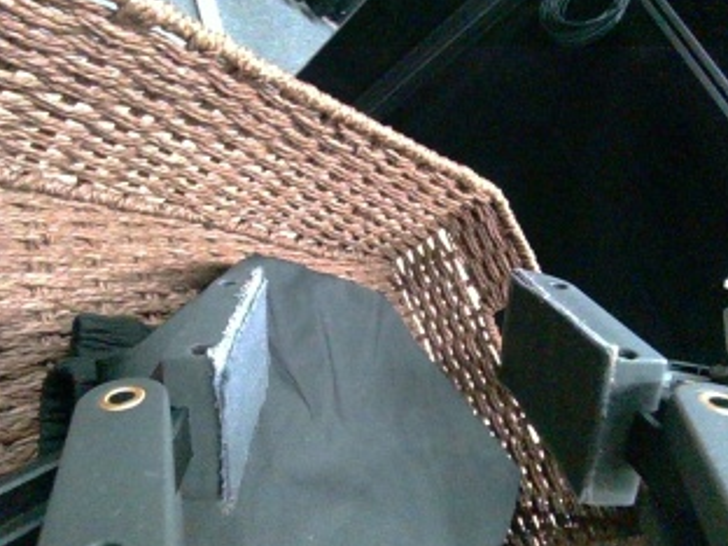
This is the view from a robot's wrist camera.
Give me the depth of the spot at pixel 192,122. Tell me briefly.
23 centimeters from the camera.
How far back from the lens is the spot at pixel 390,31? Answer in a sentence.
It's roughly 145 centimeters from the lens.
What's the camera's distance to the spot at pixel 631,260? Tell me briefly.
Roughly 125 centimeters.
